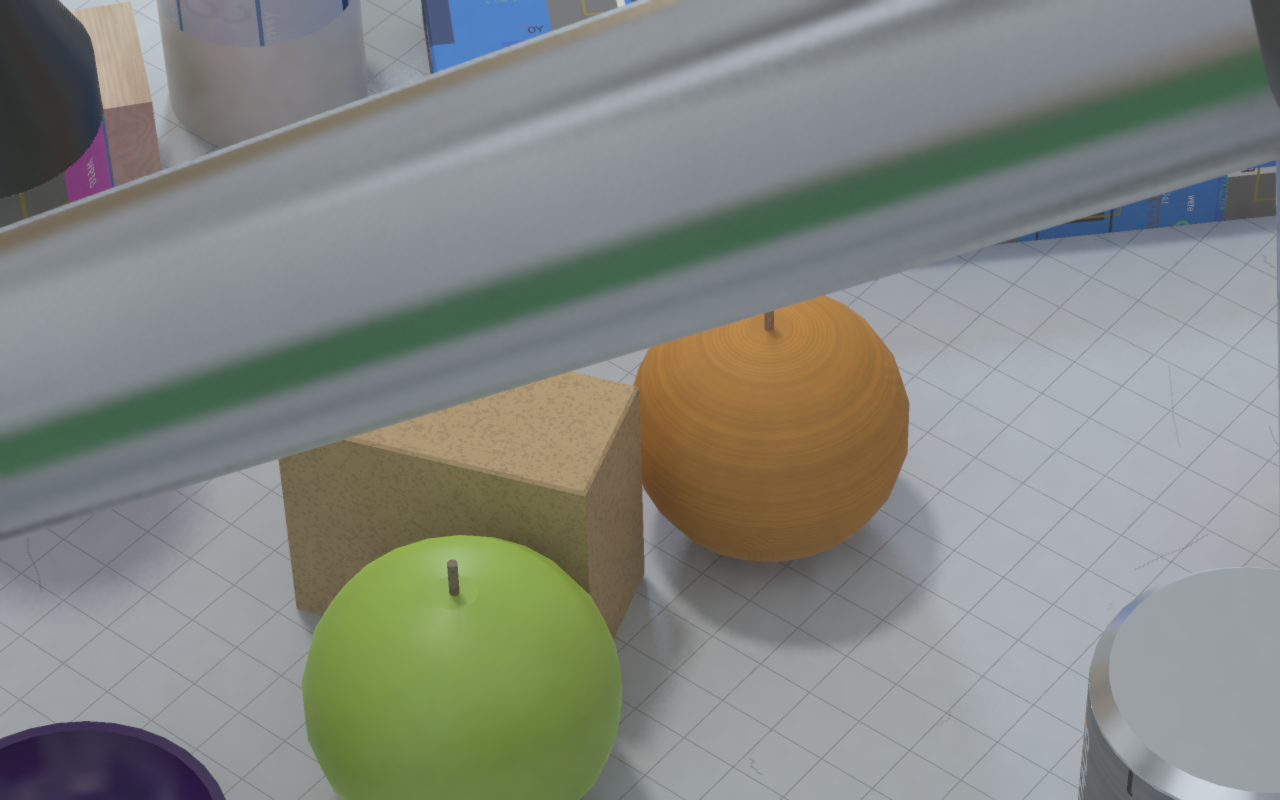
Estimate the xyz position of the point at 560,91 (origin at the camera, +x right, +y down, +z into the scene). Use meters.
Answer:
(-0.011, -0.044, 0.548)

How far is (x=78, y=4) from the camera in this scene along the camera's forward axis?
1.206 meters

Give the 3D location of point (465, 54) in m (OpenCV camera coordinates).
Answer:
(-0.052, -0.102, 1.148)

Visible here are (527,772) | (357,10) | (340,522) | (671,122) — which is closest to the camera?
(671,122)

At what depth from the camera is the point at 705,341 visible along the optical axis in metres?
0.996

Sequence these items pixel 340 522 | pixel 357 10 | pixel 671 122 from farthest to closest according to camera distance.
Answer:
1. pixel 357 10
2. pixel 340 522
3. pixel 671 122

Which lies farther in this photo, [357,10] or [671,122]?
[357,10]

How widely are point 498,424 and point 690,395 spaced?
53 millimetres

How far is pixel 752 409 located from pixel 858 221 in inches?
17.86

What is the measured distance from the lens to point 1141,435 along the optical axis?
1061mm

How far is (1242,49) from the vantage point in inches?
19.48

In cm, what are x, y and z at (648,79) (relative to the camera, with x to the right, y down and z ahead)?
(0.1, -4.4, 53.9)

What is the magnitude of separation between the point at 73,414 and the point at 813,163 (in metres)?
0.136

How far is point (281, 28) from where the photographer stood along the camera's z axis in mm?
1123

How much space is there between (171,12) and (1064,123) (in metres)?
0.654

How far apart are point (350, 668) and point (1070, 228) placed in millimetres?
295

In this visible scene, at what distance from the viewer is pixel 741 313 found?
1.826ft

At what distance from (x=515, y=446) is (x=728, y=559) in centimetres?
9.2

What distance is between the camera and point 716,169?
0.533 metres

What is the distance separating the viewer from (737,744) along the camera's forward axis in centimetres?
98.4

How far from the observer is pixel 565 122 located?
54.6cm

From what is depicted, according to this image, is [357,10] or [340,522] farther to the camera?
[357,10]
